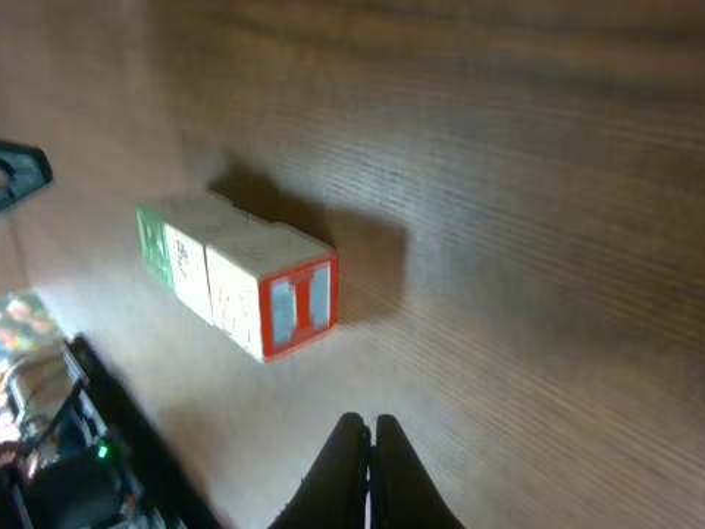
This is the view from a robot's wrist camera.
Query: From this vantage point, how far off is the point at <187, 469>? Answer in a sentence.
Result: Its depth is about 367 mm.
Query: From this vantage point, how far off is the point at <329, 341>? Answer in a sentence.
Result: Its depth is about 171 mm.
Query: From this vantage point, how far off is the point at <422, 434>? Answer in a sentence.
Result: Its depth is about 145 mm.
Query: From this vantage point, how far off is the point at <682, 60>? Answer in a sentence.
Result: Its depth is about 73 mm.
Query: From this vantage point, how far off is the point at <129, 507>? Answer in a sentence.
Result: Its depth is about 401 mm.
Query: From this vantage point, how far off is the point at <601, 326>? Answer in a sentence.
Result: Its depth is about 94 mm.
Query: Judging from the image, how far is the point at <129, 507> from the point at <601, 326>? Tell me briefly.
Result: Roughly 431 mm in a straight line.
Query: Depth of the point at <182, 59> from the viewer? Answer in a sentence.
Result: It's 196 mm away.
